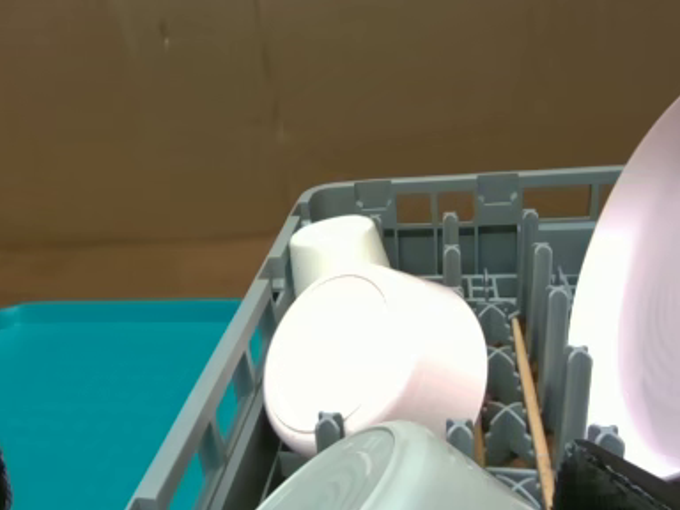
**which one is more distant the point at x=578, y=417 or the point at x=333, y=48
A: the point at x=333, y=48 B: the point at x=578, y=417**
A

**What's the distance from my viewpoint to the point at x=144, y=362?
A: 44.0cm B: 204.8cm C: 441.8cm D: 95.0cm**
A

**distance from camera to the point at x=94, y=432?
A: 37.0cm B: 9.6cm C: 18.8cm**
A

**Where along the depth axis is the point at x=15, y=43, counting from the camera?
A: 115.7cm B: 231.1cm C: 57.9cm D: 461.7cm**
C

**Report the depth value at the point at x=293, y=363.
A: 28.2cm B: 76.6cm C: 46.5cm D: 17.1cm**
A

